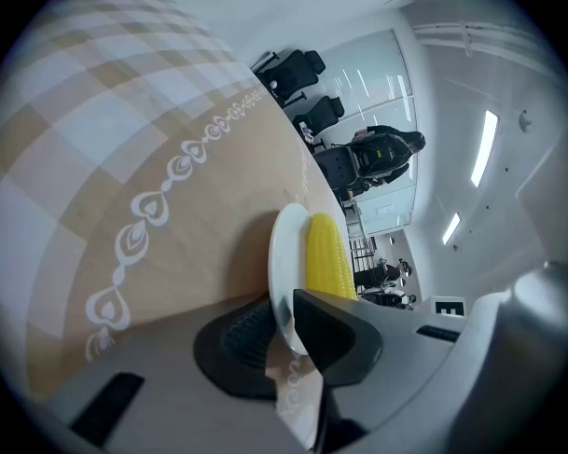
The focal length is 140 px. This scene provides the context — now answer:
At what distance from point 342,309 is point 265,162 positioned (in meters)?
0.156

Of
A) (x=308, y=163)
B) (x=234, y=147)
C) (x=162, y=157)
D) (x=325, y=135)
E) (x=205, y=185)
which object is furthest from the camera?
(x=325, y=135)

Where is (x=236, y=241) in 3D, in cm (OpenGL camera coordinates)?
(-3.3, -1.1, -9.5)

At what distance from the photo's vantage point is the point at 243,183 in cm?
11.5

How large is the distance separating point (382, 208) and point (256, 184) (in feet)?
14.123

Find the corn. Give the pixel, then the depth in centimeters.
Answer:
(325, 257), 13.8 centimeters

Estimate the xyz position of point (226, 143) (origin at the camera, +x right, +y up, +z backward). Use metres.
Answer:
(-0.051, 0.073, -0.106)

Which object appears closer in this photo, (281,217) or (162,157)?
(162,157)

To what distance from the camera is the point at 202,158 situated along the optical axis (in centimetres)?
8.5

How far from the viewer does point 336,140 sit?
2.182 metres

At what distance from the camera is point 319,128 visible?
6.174 ft

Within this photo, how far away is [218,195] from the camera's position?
0.091m

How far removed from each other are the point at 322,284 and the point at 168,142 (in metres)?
0.166

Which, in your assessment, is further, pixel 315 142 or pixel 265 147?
pixel 315 142

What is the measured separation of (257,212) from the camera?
12.1cm

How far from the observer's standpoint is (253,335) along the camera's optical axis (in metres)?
0.070

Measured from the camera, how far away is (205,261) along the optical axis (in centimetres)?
7.3

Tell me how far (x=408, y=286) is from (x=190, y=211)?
5656 mm
